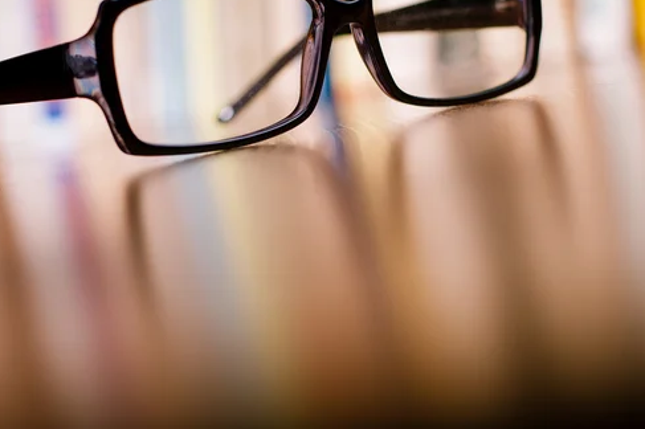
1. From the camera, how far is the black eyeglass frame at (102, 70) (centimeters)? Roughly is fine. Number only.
25
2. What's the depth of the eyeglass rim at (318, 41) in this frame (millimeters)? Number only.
277
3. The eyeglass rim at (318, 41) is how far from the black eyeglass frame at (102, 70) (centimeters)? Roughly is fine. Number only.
5
